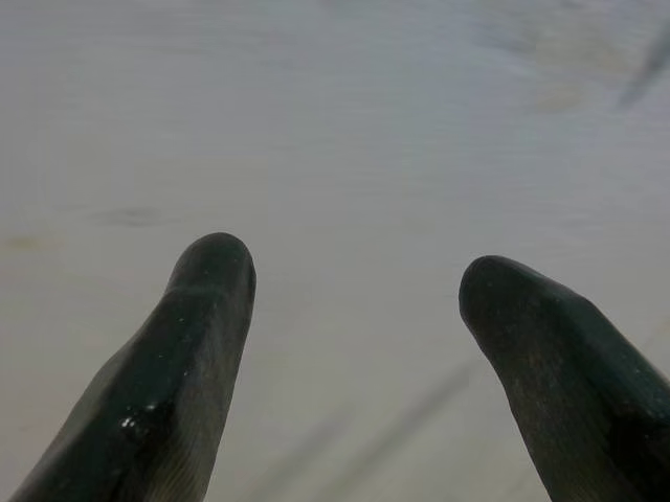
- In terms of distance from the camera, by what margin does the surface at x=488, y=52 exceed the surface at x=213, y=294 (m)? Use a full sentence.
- The camera's distance to the surface at x=488, y=52 is greater than its distance to the surface at x=213, y=294 by 0.160 m.
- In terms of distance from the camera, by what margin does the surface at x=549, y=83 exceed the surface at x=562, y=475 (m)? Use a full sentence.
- The camera's distance to the surface at x=549, y=83 is greater than its distance to the surface at x=562, y=475 by 0.180 m.
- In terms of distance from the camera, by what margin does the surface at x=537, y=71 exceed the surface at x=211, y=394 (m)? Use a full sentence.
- The camera's distance to the surface at x=537, y=71 is greater than its distance to the surface at x=211, y=394 by 0.174 m.
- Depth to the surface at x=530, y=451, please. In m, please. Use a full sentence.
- The distance from the camera to the surface at x=530, y=451 is 0.079 m.
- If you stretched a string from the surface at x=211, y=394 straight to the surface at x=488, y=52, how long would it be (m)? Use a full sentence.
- Measured in 3D, the distance from the surface at x=211, y=394 to the surface at x=488, y=52 is 0.235 m.
